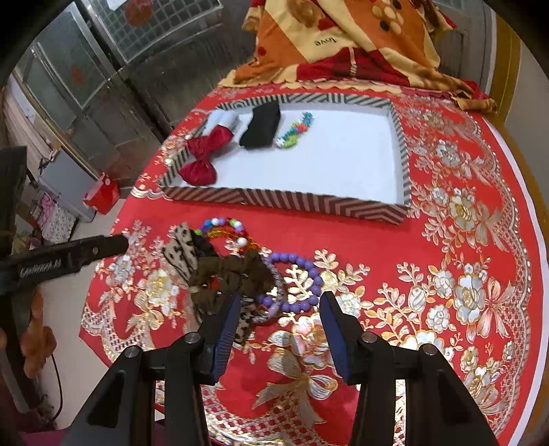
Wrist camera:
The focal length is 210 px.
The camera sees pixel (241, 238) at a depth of 0.222 m.
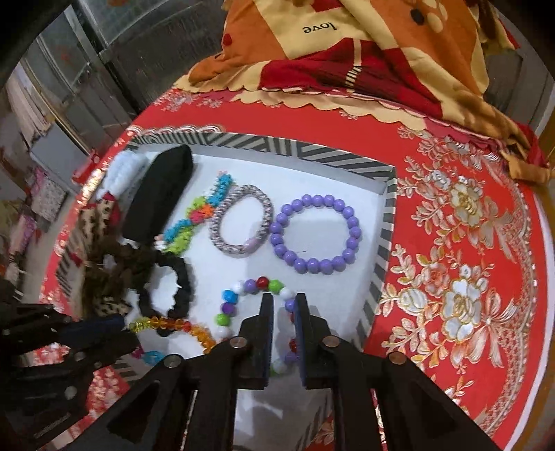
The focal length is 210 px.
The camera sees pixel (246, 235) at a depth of 0.172 m.
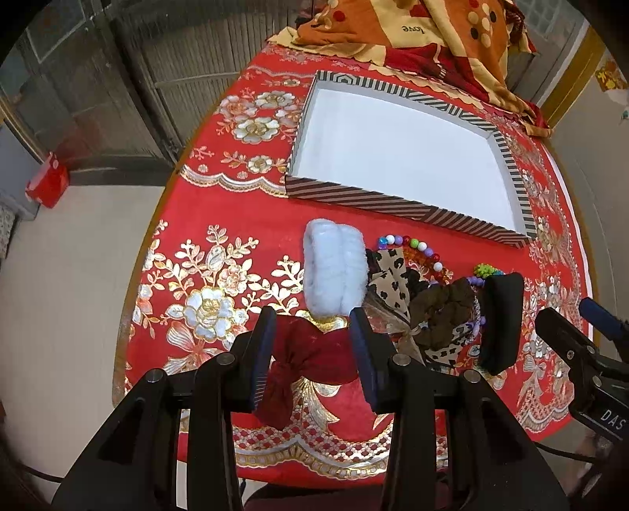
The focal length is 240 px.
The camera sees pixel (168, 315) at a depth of 0.202 m.
